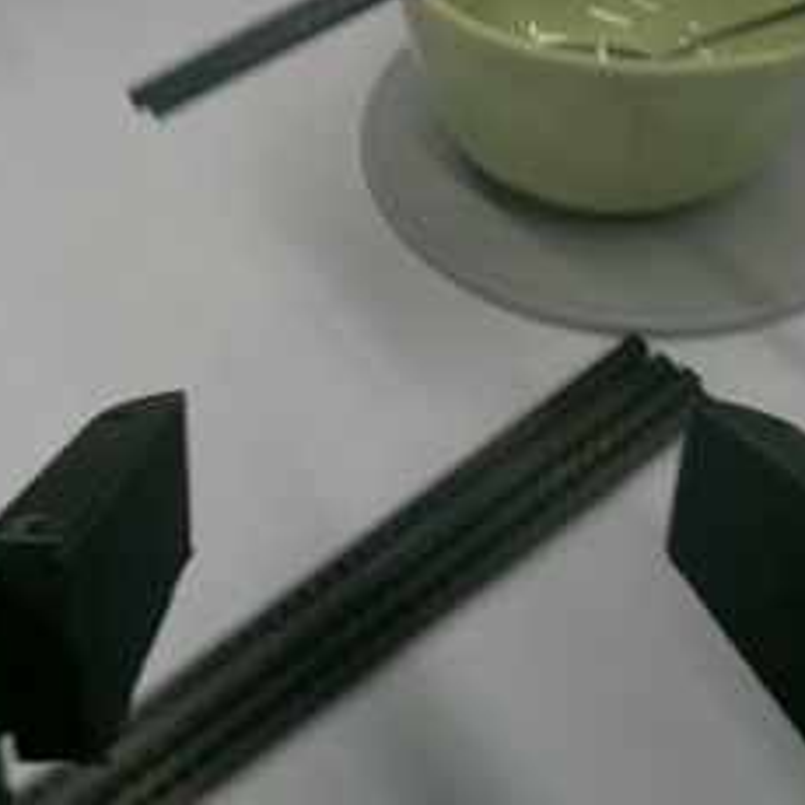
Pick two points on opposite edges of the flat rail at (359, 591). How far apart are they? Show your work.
True size ≈ 2.2 cm
Opposite edges: (336, 560), (401, 647)
Apparent size = √((401 - 336)² + (647 - 560)²) = 109 px
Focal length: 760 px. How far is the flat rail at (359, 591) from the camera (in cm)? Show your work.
Depth = focal length × true size / apparent size = 760 × 2.2 / 109 = 15.3 cm
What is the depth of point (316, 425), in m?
0.188
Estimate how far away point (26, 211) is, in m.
0.236
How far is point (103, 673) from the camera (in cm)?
7.2
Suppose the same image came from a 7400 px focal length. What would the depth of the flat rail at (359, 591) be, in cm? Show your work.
Depth = focal length × true size / apparent size = 7400 × 2.2 / 109 = 149.4 cm
